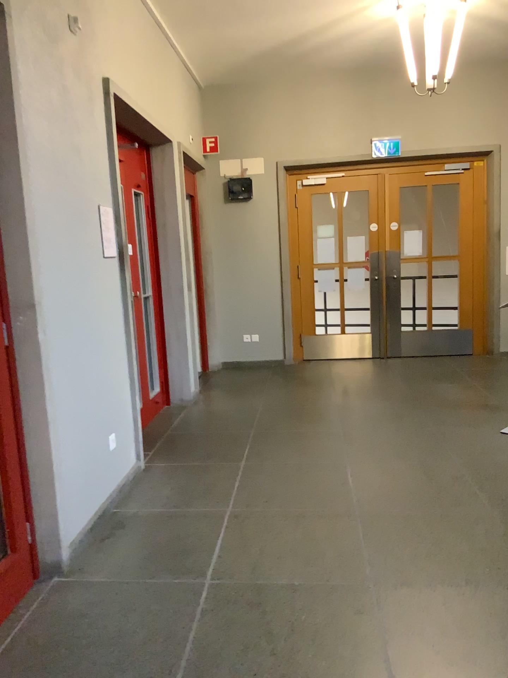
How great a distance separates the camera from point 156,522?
2.97 metres

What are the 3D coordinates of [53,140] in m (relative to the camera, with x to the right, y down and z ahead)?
(-0.93, -0.89, 2.63)

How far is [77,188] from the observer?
2.89 m

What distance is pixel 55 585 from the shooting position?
2.43 m

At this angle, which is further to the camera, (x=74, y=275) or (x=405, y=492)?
(x=405, y=492)

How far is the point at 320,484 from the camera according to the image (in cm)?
335

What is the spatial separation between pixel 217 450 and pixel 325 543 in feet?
4.73

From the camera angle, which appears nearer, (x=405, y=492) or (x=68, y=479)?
(x=68, y=479)

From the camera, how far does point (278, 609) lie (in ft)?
7.21

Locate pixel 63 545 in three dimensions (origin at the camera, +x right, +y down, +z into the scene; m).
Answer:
(-0.86, 0.98, 2.57)

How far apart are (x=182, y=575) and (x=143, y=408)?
225 centimetres

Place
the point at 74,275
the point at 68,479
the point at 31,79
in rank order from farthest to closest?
the point at 74,275, the point at 68,479, the point at 31,79

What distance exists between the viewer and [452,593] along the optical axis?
2.26 metres

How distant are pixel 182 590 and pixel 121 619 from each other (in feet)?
0.91

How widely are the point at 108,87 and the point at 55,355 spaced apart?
1868 mm

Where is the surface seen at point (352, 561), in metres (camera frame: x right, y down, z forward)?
(0.44, 1.03, 2.52)

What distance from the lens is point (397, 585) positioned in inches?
91.7

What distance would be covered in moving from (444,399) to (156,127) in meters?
3.35

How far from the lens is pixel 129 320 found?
3.87m

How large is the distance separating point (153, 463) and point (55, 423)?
1.39m

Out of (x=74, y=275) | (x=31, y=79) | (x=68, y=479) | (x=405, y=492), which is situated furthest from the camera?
(x=405, y=492)

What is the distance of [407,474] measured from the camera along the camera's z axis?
135 inches
